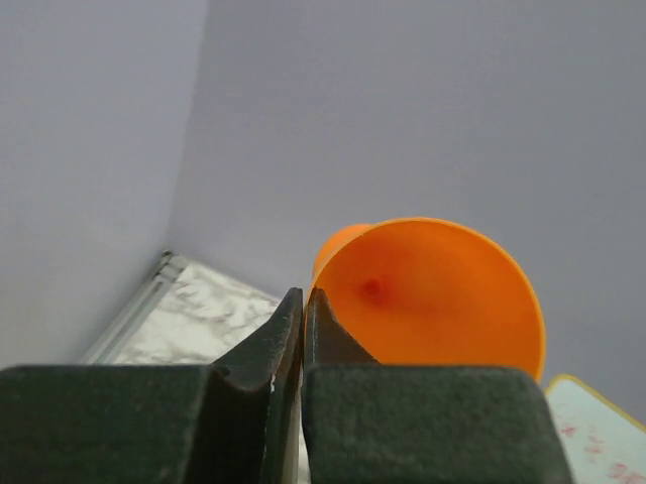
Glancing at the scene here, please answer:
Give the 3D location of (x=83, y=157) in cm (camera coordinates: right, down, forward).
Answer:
(-23.7, -8.7, 38.1)

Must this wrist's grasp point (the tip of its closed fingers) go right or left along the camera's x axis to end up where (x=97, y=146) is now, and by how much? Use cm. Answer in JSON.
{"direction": "left", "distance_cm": 22.5}

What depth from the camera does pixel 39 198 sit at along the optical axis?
1.132ft

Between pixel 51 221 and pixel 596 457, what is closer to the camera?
pixel 51 221

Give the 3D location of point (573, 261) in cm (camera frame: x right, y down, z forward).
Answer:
(38.6, 2.3, 61.1)

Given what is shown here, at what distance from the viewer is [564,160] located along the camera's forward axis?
1.680 ft

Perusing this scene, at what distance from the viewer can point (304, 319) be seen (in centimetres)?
11.5

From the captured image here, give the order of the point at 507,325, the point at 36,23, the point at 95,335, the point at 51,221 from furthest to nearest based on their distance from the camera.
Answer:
1. the point at 95,335
2. the point at 51,221
3. the point at 36,23
4. the point at 507,325

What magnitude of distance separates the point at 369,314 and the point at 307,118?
0.425 meters

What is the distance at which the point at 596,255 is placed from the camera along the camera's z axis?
1.948 ft

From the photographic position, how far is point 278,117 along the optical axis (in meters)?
0.573

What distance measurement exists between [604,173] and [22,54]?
0.618m

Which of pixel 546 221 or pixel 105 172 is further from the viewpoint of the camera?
pixel 546 221

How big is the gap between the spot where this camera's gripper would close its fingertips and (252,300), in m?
0.668

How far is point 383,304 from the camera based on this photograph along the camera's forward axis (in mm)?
203

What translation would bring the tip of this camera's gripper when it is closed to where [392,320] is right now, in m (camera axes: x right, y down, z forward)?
(0.040, 0.018, 0.049)

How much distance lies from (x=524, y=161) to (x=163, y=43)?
1.532 feet

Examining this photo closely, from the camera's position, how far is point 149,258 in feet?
2.404

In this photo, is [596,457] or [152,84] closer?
[152,84]

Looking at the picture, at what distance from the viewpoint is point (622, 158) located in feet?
1.615

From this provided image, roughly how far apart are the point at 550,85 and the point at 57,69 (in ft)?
1.637

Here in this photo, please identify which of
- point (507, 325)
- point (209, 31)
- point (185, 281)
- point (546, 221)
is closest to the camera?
point (507, 325)

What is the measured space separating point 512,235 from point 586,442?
367 millimetres

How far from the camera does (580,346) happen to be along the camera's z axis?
0.724m

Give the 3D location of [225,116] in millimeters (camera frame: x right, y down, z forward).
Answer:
(-151, -195, 590)

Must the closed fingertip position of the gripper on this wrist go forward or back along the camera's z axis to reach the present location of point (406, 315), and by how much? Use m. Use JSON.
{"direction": "forward", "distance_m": 0.048}
